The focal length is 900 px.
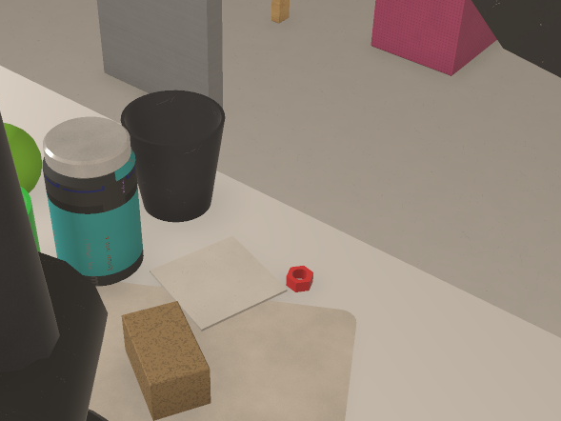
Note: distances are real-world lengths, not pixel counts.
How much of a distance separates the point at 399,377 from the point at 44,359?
29.0 cm

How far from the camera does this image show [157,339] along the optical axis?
61.7 cm

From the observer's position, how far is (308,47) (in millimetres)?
2829

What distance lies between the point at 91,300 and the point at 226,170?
5.933 feet

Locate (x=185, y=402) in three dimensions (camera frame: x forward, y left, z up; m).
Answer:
(0.609, 0.064, -0.129)

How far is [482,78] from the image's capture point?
2715 mm

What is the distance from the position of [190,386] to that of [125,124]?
238 mm

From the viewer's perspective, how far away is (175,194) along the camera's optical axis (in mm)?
752

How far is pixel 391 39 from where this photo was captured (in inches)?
109.62

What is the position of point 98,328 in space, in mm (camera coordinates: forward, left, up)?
(498, 100, -64)

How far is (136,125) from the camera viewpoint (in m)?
0.77

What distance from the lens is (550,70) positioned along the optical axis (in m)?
0.25

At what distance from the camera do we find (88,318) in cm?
48.5

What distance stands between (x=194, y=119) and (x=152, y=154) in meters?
0.08
